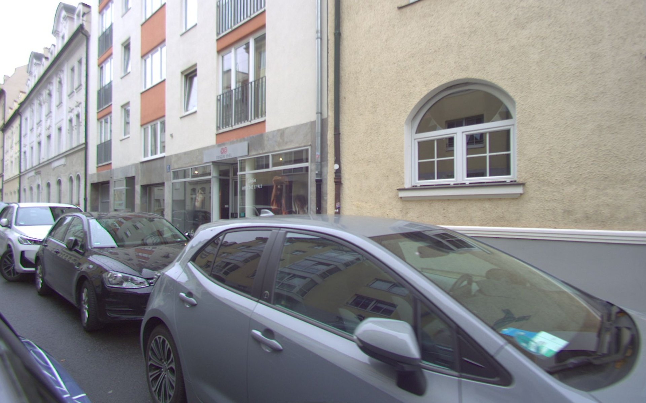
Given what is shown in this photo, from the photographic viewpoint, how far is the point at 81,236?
18.1ft

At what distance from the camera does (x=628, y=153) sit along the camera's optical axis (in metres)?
3.92

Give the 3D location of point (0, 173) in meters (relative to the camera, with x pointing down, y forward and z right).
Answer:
(-3.50, 45.35, -42.95)

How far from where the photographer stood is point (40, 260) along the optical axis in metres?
5.71

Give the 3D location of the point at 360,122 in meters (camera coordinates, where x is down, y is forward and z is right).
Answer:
(-1.45, 6.39, 0.80)

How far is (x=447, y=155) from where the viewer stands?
18.2 feet

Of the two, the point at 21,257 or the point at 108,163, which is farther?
the point at 108,163

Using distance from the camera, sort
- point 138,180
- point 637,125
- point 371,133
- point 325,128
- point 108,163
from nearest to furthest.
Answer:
point 637,125
point 371,133
point 325,128
point 138,180
point 108,163

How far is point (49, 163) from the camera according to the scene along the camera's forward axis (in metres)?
24.4

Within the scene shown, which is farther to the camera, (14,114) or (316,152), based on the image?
(14,114)

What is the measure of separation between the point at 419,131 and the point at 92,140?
18.3m

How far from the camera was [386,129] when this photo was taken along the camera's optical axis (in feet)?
19.8

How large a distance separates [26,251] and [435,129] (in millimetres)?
7991

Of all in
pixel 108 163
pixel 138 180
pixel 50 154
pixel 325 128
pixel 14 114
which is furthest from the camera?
pixel 14 114

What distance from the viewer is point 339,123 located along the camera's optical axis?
6.67 metres

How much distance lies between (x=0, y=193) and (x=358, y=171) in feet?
193

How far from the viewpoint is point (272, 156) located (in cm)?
815

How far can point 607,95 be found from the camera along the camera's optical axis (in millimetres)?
4028

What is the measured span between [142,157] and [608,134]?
14146mm

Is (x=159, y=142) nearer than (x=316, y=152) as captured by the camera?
No

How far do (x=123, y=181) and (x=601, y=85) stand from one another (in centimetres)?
1731

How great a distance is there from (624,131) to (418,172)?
2.68m

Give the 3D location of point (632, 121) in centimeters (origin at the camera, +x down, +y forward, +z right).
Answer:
(-90, 390, 365)
